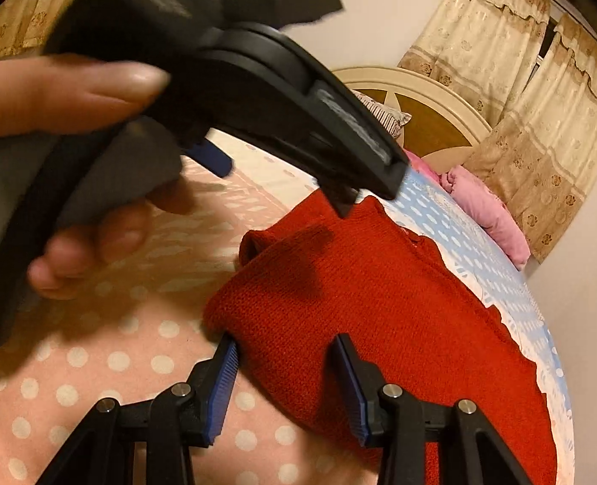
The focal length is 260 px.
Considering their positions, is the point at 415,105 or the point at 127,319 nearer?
the point at 127,319

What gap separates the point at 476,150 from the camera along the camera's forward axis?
4.029 feet

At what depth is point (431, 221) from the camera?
48.2 centimetres

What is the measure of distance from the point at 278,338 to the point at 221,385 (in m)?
0.037

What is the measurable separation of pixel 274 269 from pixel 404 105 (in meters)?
1.675

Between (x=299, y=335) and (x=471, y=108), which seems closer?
(x=299, y=335)

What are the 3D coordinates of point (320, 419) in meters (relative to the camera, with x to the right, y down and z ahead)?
(0.010, 0.074, 0.093)

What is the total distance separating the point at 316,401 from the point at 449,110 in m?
1.711

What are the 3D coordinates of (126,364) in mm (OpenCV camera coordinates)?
(-67, 46, 78)

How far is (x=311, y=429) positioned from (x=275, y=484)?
0.031 meters

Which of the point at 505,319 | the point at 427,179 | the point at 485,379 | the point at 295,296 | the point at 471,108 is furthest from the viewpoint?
the point at 471,108

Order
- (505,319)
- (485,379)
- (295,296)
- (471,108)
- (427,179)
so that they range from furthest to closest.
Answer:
(471,108)
(427,179)
(505,319)
(485,379)
(295,296)

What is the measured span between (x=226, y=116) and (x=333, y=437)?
0.440 feet

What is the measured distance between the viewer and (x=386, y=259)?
0.221 meters

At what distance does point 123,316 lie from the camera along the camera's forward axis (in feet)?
0.305

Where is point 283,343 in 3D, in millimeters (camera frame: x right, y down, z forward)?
(-6, 44, 108)

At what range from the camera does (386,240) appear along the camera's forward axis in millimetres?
251

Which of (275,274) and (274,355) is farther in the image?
(275,274)

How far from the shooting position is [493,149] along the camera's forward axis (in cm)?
115.2

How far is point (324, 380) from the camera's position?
0.103m

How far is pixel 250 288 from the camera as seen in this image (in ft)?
0.390

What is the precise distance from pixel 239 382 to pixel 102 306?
0.071m

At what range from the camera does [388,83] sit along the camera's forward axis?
138.1 centimetres
